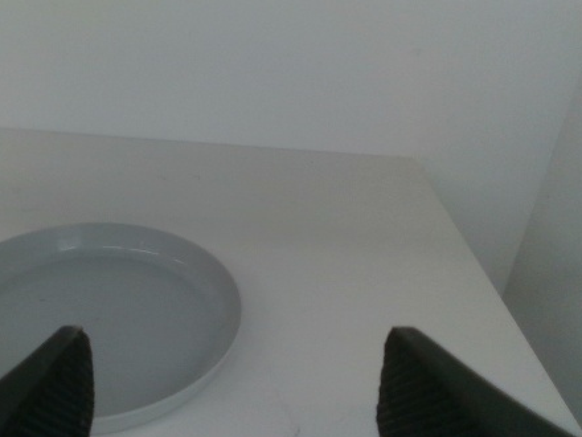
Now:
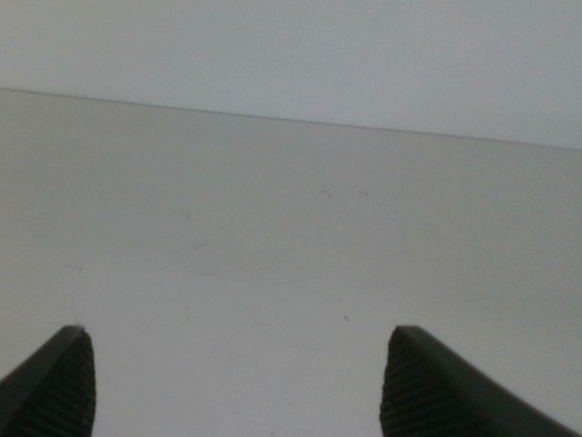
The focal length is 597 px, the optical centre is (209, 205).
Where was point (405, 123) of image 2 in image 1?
[230, 135]
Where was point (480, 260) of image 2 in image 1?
[300, 215]
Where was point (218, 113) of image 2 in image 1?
[55, 127]
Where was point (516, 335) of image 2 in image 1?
[335, 261]
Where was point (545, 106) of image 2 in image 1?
[343, 113]
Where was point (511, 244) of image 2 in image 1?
[325, 206]
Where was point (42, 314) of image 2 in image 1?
out of view
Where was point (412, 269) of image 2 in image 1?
[238, 220]
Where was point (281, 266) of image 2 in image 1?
[110, 219]
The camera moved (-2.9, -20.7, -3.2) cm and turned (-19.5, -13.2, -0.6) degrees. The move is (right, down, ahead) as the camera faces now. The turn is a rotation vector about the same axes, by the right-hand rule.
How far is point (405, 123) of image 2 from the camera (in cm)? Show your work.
Same point in image 1: (230, 135)
Lens distortion: small
With the camera's turn undone = (230, 135) rotated by (19.5, 13.2, 0.6) degrees = (385, -96)
Parallax in y = -96 − 123 = -219 px
Pixels from centre = -96 − 205 = -301 px
Depth = (focal length × move down − pixels from centre × move ahead) / parallax = (597 × (-20.7) − (-301) × (-3.2)) / (-219) = (-12357.9 − 963.2) / (-219) = -13321.1 / (-219) = 60.8 cm
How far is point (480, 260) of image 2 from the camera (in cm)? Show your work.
Same point in image 1: (300, 215)
Lens distortion: small
With the camera's turn undone = (300, 215) rotated by (19.5, 13.2, 0.6) degrees = (461, -1)
Parallax in y = -1 − 260 = -261 px
Pixels from centre = -1 − 205 = -206 px
Depth = (focal length × move down − pixels from centre × move ahead) / parallax = (597 × (-20.7) − (-206) × (-3.2)) / (-261) = (-12357.9 − 659.2) / (-261) = -13017.1 / (-261) = 49.9 cm
